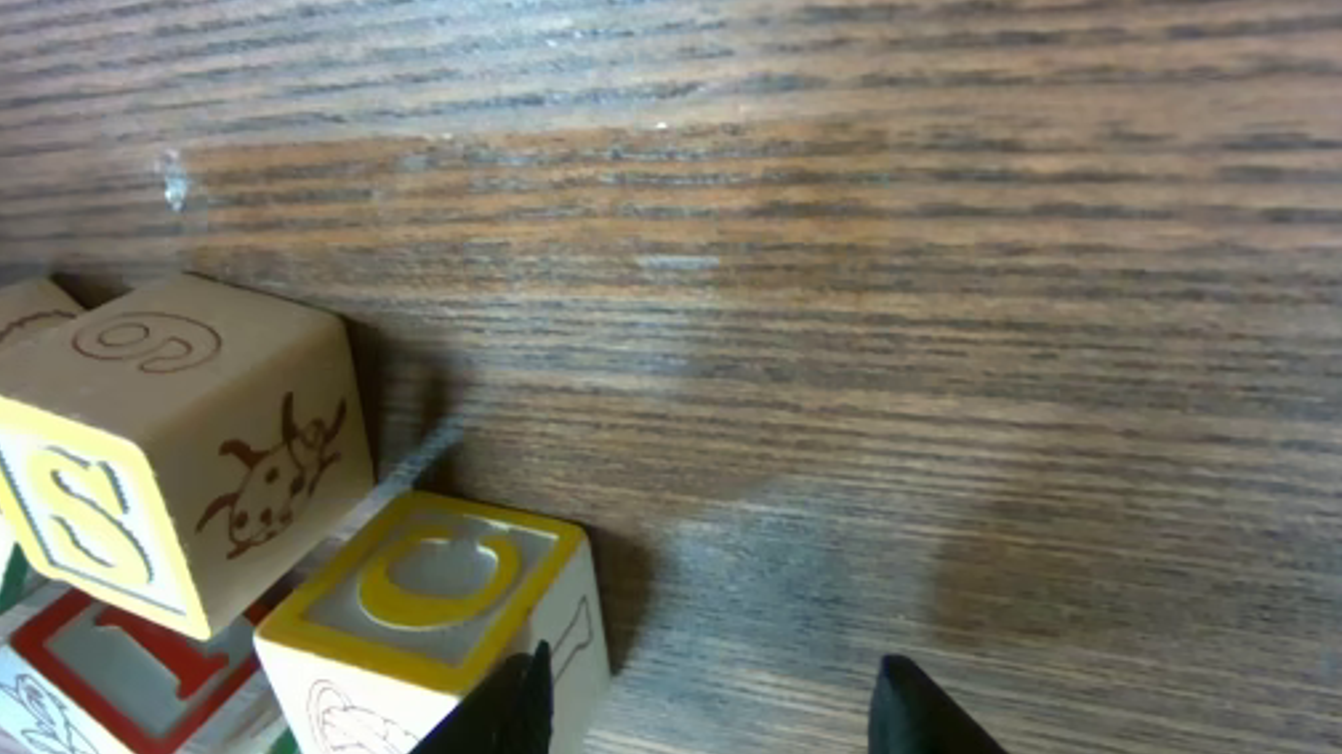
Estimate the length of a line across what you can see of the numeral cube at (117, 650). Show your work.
Physical span ≈ 2.8 cm
Edges: (64, 597), (196, 729)
Span in pixels = √((196 - 64)² + (729 - 597)²) = 187 px
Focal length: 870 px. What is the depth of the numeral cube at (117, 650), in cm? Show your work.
Depth = focal length · physical span / span in pixels = 870 · 2.8 / 187 = 13.0 cm
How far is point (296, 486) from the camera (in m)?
0.11
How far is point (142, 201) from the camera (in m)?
0.11
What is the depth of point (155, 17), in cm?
9.6
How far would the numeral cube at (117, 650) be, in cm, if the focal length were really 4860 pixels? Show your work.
Depth = focal length · physical span / span in pixels = 4860 · 2.8 / 187 = 72.8 cm
